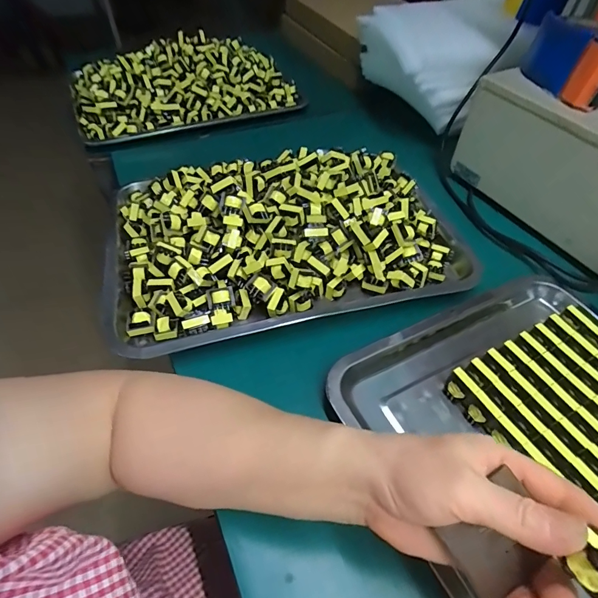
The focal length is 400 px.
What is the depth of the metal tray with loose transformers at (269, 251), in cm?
43.7
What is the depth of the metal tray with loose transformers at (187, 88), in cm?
68.4
